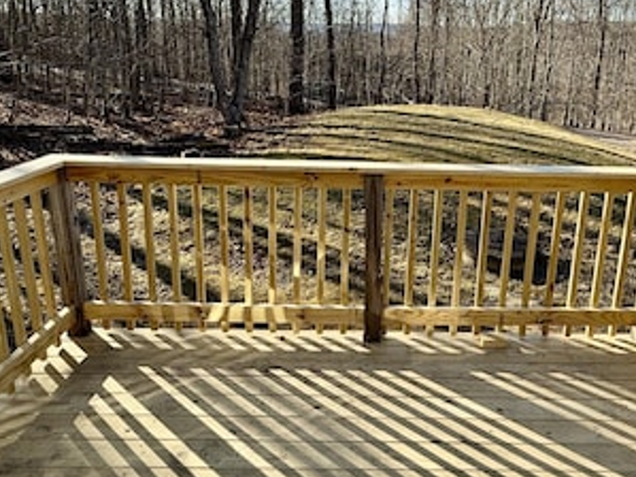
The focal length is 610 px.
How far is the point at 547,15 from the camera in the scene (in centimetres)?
2410

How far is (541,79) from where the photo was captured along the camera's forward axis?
27.1 meters

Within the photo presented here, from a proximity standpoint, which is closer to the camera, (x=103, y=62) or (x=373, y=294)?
(x=373, y=294)

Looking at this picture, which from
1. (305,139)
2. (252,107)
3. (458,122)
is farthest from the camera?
(252,107)

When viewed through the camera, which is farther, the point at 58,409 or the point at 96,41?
the point at 96,41

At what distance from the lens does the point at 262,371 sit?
3018mm

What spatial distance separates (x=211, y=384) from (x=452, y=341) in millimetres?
1233

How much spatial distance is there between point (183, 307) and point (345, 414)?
3.54 feet

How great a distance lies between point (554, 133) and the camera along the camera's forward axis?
39.1 feet

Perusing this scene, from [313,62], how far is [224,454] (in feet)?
82.6

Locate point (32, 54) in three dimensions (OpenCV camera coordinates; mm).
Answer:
(-5803, -3855, 13119)

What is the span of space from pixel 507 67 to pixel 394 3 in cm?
611

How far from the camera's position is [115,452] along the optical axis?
97.8 inches

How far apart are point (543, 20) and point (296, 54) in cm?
1516

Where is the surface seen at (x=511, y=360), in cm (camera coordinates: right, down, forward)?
(99, 61, 303)

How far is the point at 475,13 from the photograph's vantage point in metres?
25.4

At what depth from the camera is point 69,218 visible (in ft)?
10.4

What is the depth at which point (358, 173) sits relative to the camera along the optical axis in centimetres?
290

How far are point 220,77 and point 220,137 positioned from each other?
2.22 metres

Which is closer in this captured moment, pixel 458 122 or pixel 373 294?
pixel 373 294

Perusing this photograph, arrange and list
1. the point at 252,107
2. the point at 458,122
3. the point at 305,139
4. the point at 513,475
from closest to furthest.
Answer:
1. the point at 513,475
2. the point at 305,139
3. the point at 458,122
4. the point at 252,107

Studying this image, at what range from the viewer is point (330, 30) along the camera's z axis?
17.3m

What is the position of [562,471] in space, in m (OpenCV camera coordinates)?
(0.93, 0.87, 2.27)
